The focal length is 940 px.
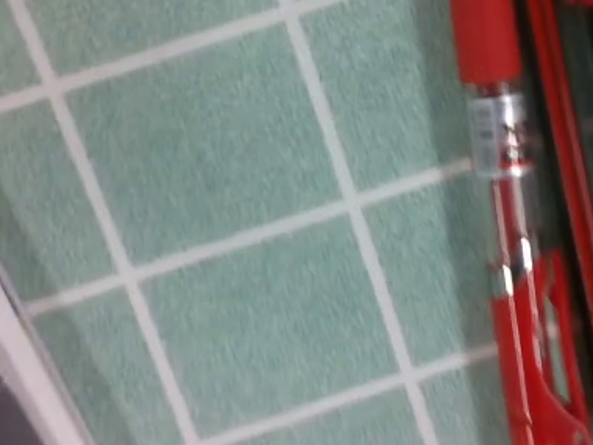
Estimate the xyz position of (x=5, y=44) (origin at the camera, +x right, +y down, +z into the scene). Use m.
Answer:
(-0.052, -0.032, 0.172)

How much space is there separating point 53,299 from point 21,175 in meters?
0.024

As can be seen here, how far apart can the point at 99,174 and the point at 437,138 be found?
6.4 centimetres

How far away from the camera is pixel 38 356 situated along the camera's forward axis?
0.182 metres

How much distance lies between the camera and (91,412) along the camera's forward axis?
18.6 cm

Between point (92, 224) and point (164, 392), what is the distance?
36 mm

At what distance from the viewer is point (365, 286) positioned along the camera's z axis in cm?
18.3

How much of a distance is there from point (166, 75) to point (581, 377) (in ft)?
0.325

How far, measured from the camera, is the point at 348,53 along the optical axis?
0.174 metres

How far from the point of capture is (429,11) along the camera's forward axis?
0.173 metres

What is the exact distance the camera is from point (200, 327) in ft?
0.602

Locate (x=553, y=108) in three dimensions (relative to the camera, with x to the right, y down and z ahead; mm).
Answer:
(47, -21, 170)

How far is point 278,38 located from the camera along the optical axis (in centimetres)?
17.3

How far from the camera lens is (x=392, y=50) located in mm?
174

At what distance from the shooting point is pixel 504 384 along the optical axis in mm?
183

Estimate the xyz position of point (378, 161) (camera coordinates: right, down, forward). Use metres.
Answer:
(0.016, -0.012, 0.178)

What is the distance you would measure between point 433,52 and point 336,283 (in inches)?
1.88

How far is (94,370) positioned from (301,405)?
0.134 ft
